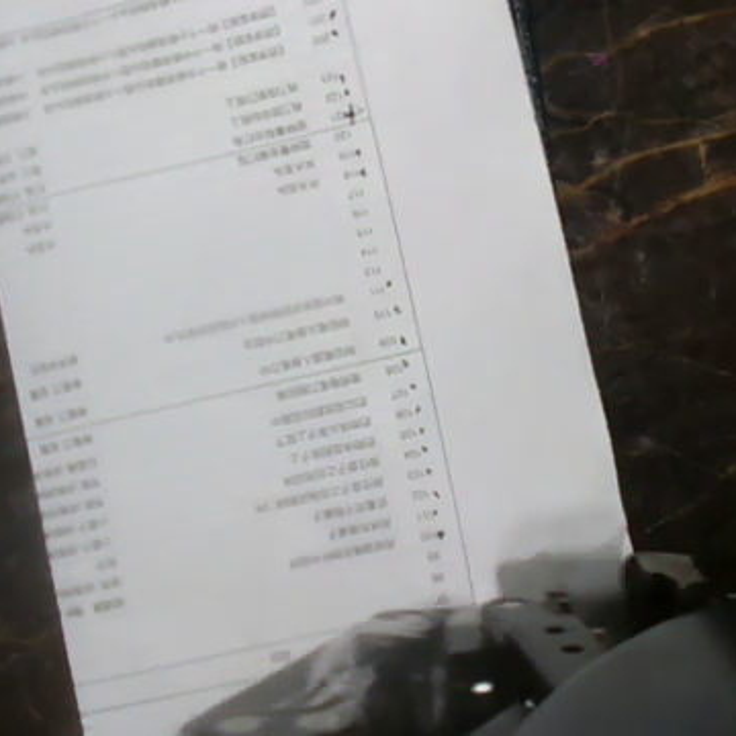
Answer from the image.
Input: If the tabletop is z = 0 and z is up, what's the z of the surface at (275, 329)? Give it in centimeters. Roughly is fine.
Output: 0cm.
